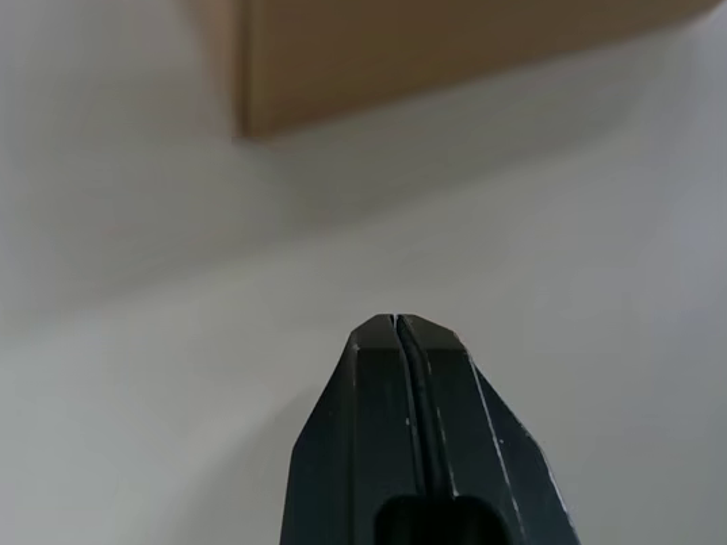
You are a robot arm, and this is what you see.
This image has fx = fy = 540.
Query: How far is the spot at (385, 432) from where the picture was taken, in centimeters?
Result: Somewhere near 6.2 cm.
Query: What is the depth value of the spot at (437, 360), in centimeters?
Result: The depth is 7.1 cm.
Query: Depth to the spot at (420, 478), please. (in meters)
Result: About 0.059 m.
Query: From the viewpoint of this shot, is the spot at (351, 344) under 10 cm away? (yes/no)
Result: yes
